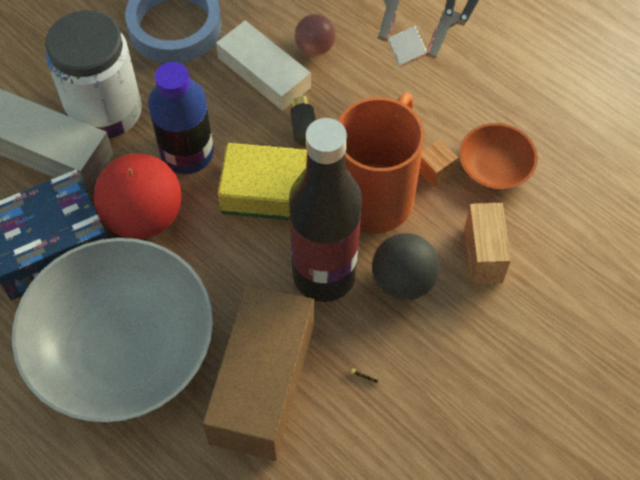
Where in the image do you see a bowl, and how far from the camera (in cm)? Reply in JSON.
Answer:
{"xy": [498, 155], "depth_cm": 104.3}

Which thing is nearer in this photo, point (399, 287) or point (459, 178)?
point (399, 287)

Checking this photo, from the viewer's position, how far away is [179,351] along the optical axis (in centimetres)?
93.7

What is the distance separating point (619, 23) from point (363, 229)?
1.241 feet

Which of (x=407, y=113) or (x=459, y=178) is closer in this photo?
(x=407, y=113)

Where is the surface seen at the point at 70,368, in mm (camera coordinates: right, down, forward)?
(-221, 114, 933)

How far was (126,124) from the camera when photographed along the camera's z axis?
104.4 centimetres

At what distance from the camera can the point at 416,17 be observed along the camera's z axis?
3.709 feet

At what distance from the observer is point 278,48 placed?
107.8 cm

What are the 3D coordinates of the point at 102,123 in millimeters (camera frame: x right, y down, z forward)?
(-212, -113, 1024)

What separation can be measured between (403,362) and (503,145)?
0.25 metres

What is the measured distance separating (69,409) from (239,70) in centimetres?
39.6

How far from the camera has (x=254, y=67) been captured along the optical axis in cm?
106.7

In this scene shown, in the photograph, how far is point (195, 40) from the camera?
42.70 inches

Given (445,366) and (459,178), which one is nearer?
(445,366)

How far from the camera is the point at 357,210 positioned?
85.6 cm

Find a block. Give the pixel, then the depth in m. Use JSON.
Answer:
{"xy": [263, 65], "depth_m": 1.068}

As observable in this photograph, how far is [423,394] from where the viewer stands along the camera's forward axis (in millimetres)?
929

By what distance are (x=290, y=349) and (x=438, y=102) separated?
334mm
